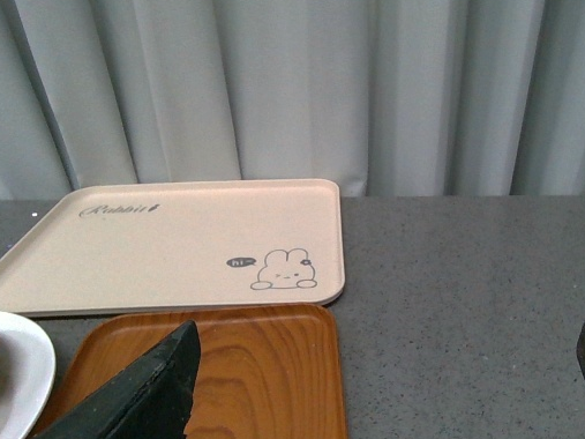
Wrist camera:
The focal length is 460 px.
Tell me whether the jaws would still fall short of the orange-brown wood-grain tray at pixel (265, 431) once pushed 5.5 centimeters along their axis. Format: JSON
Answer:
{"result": true}
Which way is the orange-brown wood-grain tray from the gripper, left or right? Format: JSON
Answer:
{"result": "left"}
